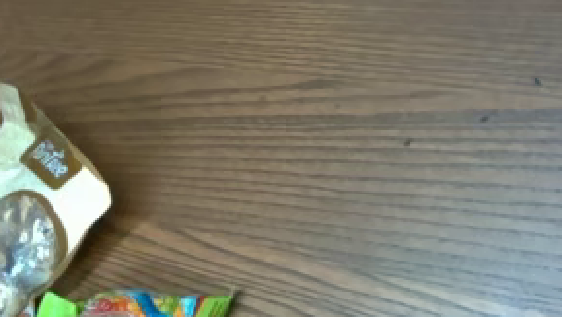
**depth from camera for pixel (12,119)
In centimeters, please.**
Roughly 44.9 cm

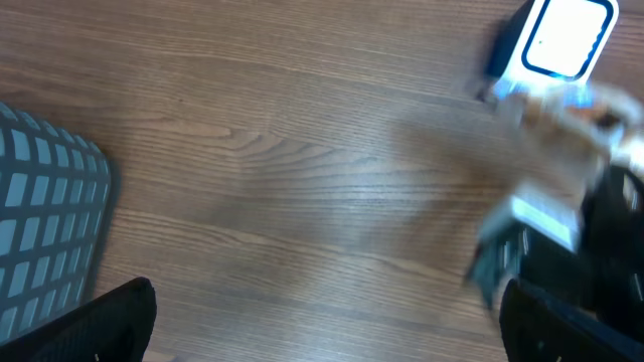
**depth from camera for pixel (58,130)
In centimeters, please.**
Roughly 30.8 cm

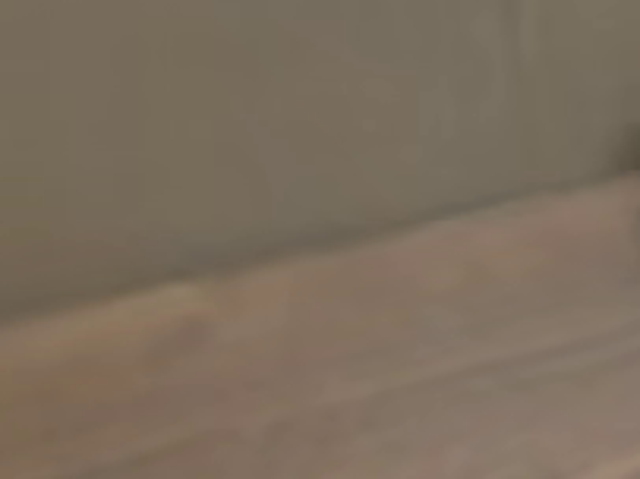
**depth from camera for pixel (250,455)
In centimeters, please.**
Roughly 49.7 cm

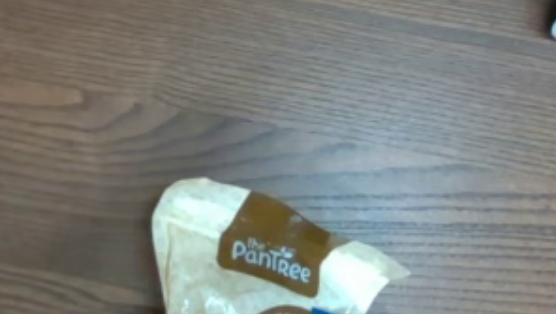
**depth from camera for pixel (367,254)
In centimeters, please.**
Roughly 40.3 cm

